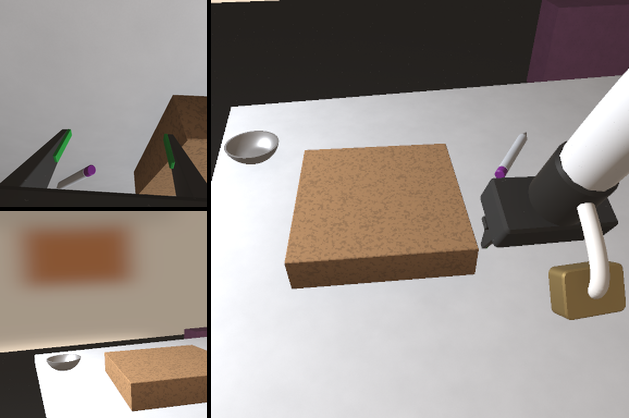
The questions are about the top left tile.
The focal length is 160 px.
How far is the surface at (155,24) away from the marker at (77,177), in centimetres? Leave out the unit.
27.6
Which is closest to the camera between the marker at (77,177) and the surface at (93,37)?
surface at (93,37)
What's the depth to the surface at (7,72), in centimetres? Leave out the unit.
12.4
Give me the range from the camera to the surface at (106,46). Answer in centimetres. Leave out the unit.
10.2
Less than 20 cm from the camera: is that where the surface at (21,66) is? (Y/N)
Y.
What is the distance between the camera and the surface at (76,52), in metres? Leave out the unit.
0.107
